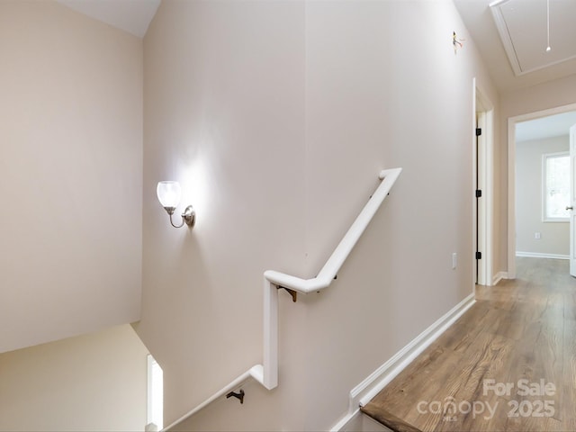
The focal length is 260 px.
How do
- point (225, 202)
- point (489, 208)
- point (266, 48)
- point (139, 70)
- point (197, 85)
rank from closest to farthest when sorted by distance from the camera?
point (266, 48)
point (225, 202)
point (197, 85)
point (139, 70)
point (489, 208)

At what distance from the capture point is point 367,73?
1.24m

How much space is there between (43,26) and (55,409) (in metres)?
3.97

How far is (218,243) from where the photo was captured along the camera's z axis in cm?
149

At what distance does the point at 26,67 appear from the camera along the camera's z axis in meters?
2.03

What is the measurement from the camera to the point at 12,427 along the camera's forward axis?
274cm

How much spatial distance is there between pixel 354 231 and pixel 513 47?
10.2ft

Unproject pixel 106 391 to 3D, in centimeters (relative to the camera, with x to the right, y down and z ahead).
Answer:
(-239, 231, 345)

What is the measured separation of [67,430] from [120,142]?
3.41m

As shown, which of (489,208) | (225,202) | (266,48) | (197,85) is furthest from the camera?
(489,208)

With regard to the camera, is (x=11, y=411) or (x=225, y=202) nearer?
(x=225, y=202)

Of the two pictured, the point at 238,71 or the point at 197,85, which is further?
the point at 197,85

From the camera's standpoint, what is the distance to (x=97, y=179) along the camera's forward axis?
92.0 inches

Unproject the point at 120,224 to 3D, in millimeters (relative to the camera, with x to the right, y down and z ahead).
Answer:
(-1571, 80, 2449)

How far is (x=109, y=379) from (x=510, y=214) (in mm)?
5733

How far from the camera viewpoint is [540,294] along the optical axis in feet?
8.80

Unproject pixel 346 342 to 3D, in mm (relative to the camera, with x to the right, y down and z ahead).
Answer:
(247, 538, 1112)

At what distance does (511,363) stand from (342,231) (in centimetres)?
128

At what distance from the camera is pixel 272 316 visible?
1028 mm

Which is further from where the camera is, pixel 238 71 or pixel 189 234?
pixel 189 234

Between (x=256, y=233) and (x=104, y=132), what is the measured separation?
6.87ft

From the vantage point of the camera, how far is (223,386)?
143 cm

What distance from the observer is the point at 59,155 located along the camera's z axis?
7.09 feet
